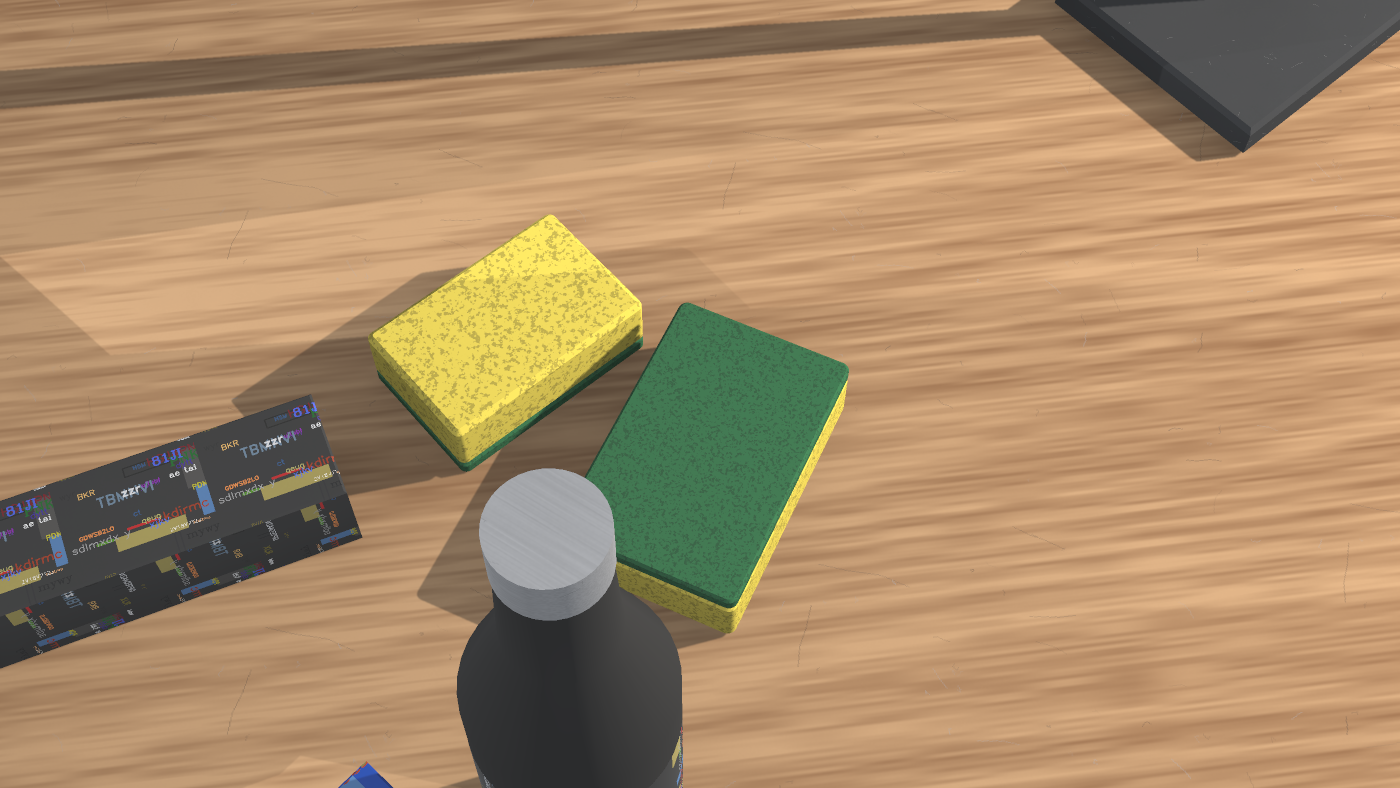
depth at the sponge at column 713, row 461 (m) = 0.648
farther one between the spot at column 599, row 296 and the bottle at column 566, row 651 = spot at column 599, row 296
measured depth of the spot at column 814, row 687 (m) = 0.637
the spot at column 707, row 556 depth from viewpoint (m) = 0.630
